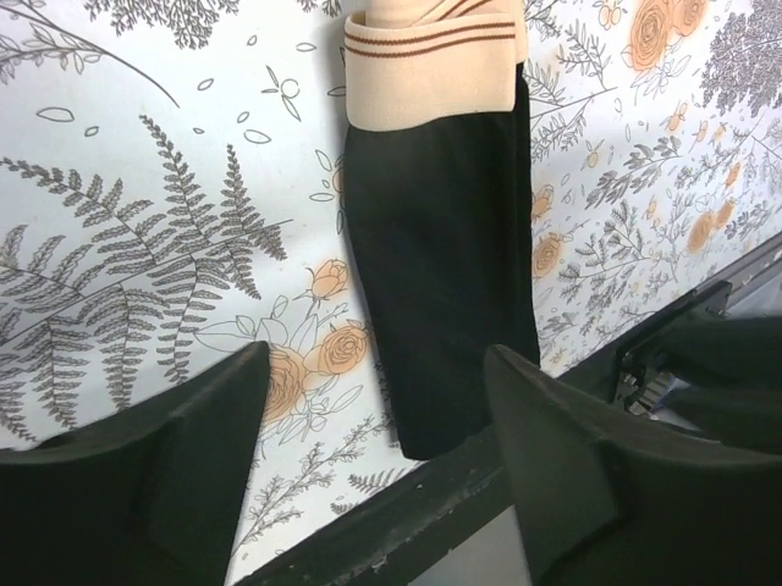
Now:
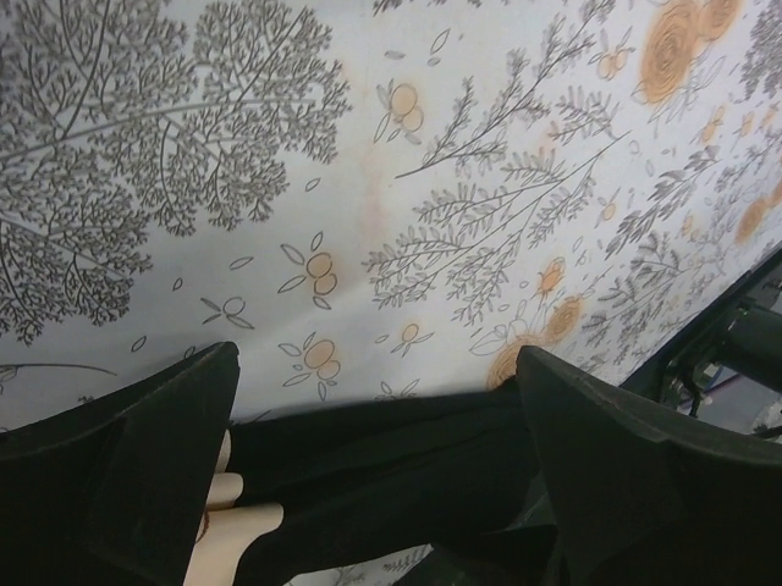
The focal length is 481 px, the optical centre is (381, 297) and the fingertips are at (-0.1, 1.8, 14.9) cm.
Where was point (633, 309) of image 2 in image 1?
[602, 277]
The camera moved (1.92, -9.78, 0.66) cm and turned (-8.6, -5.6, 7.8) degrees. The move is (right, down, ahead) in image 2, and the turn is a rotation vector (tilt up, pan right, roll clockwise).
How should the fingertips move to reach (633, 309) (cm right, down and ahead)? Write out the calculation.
In image 1: (602, 277)
Lens distortion: small
With the camera's turn undone = (602, 277) rotated by (8.6, 5.6, -7.8) degrees = (657, 165)
Shift in y = 165 - 309 = -144 px
Pixels from centre = 165 - 297 = -132 px
Depth = (focal length * move down - pixels from centre * move ahead) / shift = (481 * (-9.78) - (-132) * 0.66) / (-144) = (-4704.18 - (-87.12)) / (-144) = -4617.06 / (-144) = 32.1 cm
Right of the camera = (x - centre x) * depth / focal length = (633 - 381) * 32.1 / 481 = 16.8 cm
Down from the camera = (y - centre y) * depth / focal length = (309 - 297) * 32.1 / 481 = 0.8 cm
From the fingertips = (right, down, depth) - fingertips = (16.8, 0.8, 32.1) - (-0.1, 1.8, 14.9) = (16.9, -1.0, 17.2) cm
Between the fingers? no
